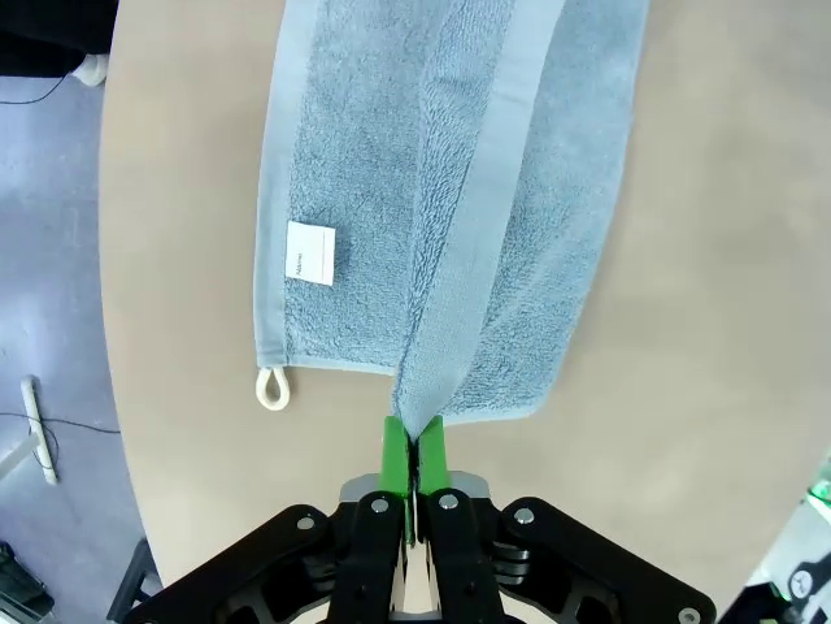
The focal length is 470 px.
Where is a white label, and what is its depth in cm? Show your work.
Position in the image: (309, 252)
Endpoints: (309, 282), (311, 225)
Size in pixels = sqrt((311 - 309)**2 + (282 - 225)**2) = 57 px
Real size ~ 3.2 cm
Distance = focal length * real size / size in pixels = 470 * 3.2 / 57 = 26.4 cm
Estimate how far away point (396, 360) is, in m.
0.277
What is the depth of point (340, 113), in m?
0.231
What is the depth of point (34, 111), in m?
1.034
